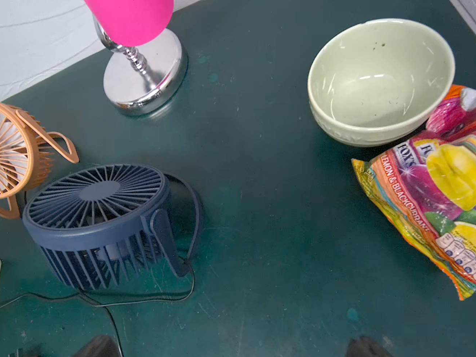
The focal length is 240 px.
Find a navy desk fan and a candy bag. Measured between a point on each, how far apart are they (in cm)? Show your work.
Navy desk fan: at (96, 221), depth ≈ 20.7 cm
Candy bag: at (473, 178), depth ≈ 17.8 cm
Offset in the image plane ≈ 29.3 cm
Depth offset = 20.7 − 17.8 = 2.9 cm
Straight-line distance = √(offset in the image plane² + depth offset²) = √(29.3² + 2.9²) = 29.4 cm
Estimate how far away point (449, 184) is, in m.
0.183
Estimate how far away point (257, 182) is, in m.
0.299
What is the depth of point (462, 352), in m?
0.199
